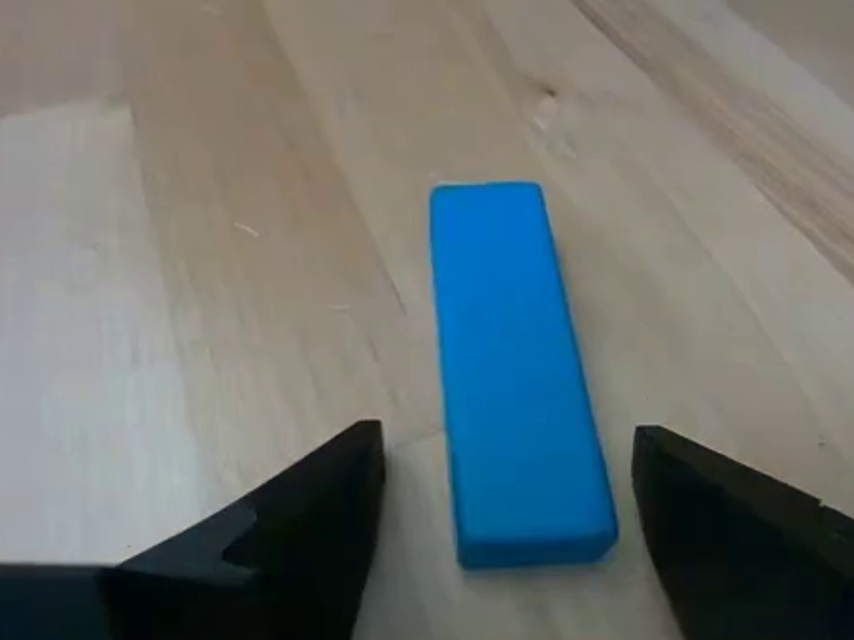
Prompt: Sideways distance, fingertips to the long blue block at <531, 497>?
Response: Right: 0.5 cm.

